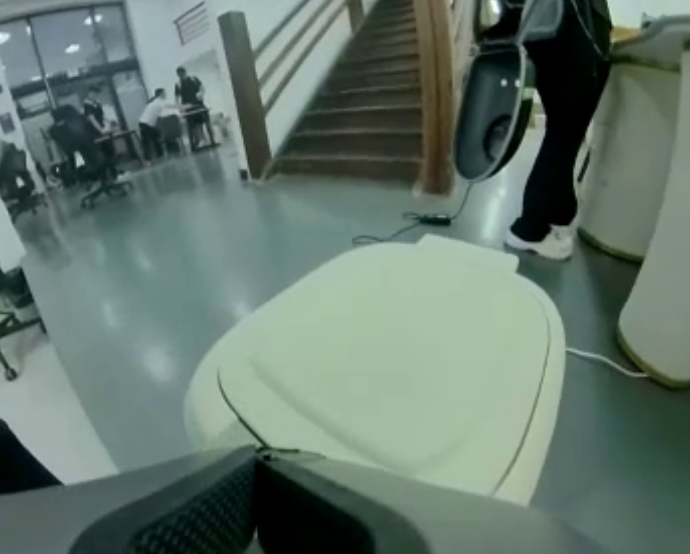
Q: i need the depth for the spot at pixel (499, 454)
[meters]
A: 0.137
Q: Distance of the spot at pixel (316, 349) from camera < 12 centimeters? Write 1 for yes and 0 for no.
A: 0
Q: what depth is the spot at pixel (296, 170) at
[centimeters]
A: 238.3
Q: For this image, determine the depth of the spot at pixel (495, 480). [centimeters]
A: 12.5
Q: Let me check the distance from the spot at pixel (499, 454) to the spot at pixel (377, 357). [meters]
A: 0.089
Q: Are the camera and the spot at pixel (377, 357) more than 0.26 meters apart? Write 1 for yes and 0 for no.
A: 0
